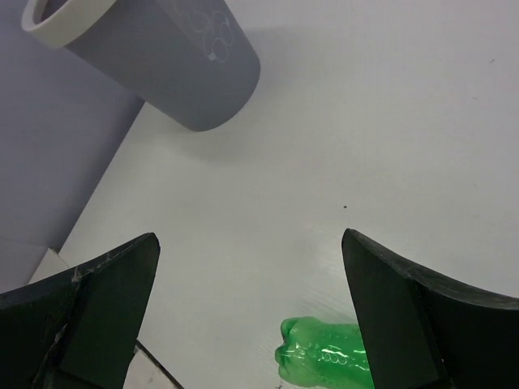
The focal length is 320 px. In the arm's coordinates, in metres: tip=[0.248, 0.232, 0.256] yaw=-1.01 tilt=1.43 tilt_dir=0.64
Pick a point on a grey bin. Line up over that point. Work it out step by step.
Grey bin: pixel (162, 57)
Going straight down, the gripper lands at: (374, 316)
Gap right in the picture: about -0.170 m
Gap up in the picture: about 0.316 m
Picture right, in the arm's axes = (cos(yaw), sin(yaw)) = (cos(-1.01), sin(-1.01)) = (0.532, -0.847)
Picture up, in the arm's axes = (-sin(yaw), cos(yaw)) = (0.847, 0.532)
Move = gap right * picture right + gap up * picture up = -0.170 * (0.532, -0.847) + 0.316 * (0.847, 0.532) = (0.177, 0.312) m
New position = tip + move = (0.248, 0.232) + (0.177, 0.312) = (0.425, 0.544) m
Length of the move = sqrt(0.177^2 + 0.312^2) = 0.359 m
Lined up already (within 0.02 m)? 0.359 >= 0.02, so no
